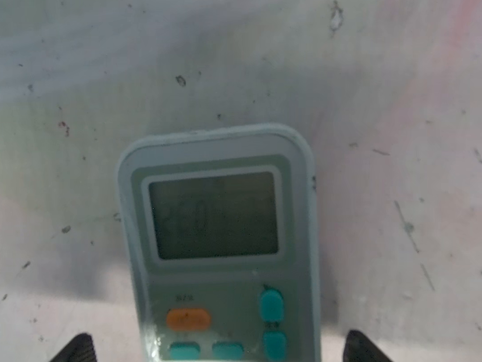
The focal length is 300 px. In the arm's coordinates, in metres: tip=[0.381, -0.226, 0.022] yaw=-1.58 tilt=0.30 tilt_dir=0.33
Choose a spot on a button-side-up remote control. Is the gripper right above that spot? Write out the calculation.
Button-side-up remote control: pixel (221, 273)
Where the gripper would land: (212, 346)
Gap right in the image ~ 0.003 m
Gap up in the image ~ 0.024 m
Image right, in the arm's axes = (cos(yaw), sin(yaw)) = (cos(-1.58), sin(-1.58)) = (-0.009, -1.000)
Image up, in the arm's axes = (-sin(yaw), cos(yaw)) = (1.000, -0.009)
Move = gap right * image right + gap up * image up = 0.003 * (-0.009, -1.000) + 0.024 * (1.000, -0.009) = (0.024, -0.003) m
Goal = tip + move = (0.381, -0.226) + (0.024, -0.003) = (0.405, -0.229) m
Length of the move = sqrt(0.024**2 + (-0.003)**2) = 0.024 m
Lined up (within 0.02 m)? 0.024 >= 0.02, so no
